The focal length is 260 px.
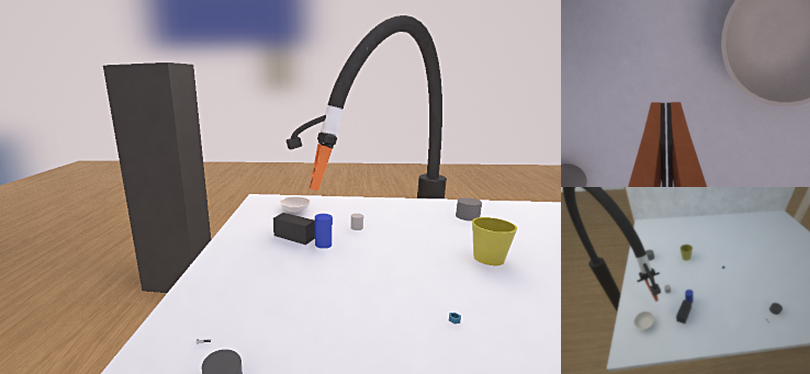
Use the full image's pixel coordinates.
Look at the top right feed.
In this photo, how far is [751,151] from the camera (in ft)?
0.721

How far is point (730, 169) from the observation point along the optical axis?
224 mm

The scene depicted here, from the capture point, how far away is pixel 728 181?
0.227 m

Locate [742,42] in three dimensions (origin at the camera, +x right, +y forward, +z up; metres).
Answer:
(0.040, 0.189, 0.036)

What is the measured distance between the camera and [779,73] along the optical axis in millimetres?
197

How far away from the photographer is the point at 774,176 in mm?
227

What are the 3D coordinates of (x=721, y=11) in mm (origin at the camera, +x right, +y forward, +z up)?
(26, 188, 59)

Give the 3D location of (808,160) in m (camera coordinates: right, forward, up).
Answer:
(0.099, 0.225, -0.054)

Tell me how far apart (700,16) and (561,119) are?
0.136 metres

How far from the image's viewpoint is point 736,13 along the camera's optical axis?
171mm

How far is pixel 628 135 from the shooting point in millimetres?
211

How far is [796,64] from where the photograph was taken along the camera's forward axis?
197 mm

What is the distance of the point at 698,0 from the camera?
18.5cm
